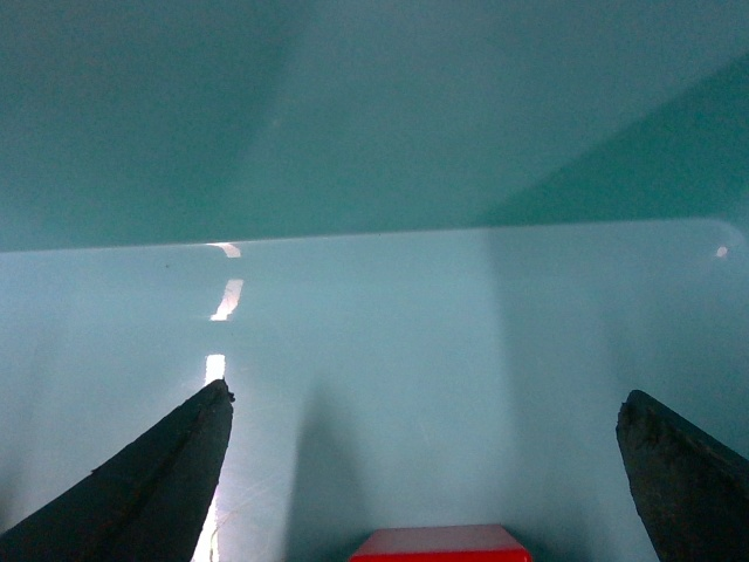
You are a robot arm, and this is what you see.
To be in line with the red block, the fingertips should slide 0.1 in right.
